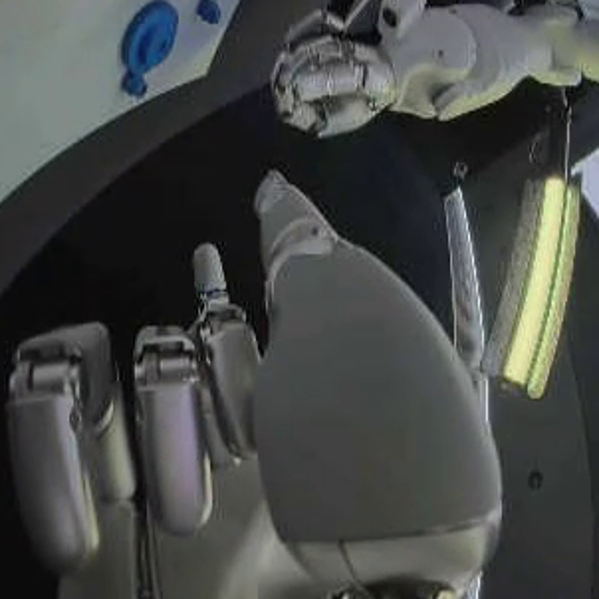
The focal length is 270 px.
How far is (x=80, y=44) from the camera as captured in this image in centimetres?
11.6

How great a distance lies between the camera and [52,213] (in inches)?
8.35

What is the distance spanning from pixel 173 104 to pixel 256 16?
0.17m

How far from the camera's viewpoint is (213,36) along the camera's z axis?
0.27 m

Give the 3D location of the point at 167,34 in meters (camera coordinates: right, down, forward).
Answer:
(-0.117, -0.195, 0.179)

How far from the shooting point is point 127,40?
15.4cm

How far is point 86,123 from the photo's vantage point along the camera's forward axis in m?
0.18

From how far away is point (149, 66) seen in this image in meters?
0.19

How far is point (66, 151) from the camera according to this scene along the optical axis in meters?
0.18

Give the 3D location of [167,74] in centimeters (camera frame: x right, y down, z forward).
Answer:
(-15.3, -21.6, 25.1)

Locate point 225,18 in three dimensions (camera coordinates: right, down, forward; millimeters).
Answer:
(-90, -288, 261)

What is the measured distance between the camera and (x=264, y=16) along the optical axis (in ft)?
1.11

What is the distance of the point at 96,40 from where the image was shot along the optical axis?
0.13 metres
